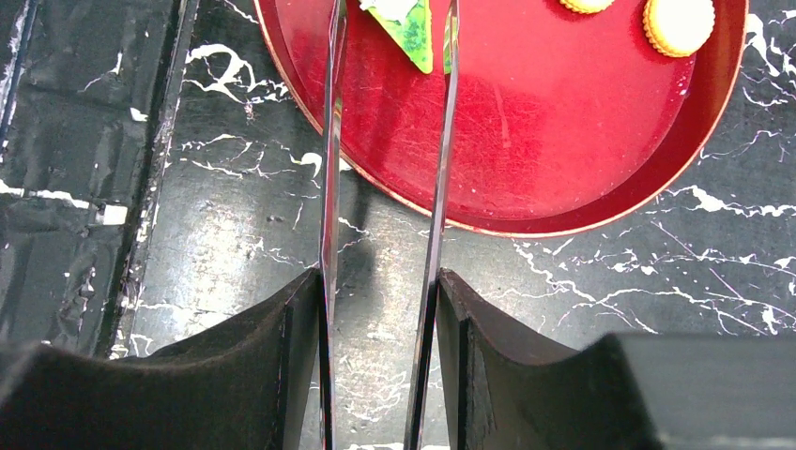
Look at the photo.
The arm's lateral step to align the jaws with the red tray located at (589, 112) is 13.2 cm right.
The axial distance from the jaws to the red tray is 13.9 cm.
